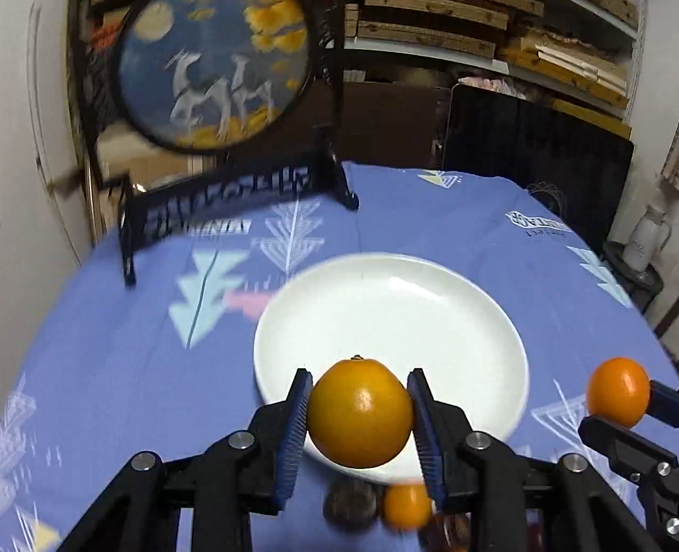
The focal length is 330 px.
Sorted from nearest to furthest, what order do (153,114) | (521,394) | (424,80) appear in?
(521,394)
(153,114)
(424,80)

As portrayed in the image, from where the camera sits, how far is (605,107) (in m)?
1.00

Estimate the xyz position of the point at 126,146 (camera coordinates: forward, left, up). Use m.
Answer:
(1.042, 0.854, 0.527)

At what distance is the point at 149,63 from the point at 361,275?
395 mm

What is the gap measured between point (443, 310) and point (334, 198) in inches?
12.57

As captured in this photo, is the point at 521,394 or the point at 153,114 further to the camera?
the point at 153,114

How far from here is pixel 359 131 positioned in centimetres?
114.6

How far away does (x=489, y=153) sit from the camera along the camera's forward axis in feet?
3.68

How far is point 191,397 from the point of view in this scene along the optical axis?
26.7cm

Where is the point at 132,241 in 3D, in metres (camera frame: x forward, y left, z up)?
(0.425, 0.312, 0.056)

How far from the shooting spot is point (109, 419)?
0.770 ft

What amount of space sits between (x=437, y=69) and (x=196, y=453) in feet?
4.55

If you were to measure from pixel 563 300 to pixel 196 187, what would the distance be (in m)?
0.55

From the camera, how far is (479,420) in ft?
0.81

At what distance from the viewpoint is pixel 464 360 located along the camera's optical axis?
0.30 m

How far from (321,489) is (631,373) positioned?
218 millimetres

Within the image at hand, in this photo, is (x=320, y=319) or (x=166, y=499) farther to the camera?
(x=320, y=319)

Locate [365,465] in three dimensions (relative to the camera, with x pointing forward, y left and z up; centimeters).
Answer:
(10.4, -0.9, -6.8)

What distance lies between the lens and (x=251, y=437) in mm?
79

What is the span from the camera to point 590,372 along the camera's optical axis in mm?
286

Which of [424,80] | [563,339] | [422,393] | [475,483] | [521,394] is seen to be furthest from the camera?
[424,80]

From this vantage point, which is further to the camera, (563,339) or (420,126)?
(420,126)

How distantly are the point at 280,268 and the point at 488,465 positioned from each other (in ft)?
1.23
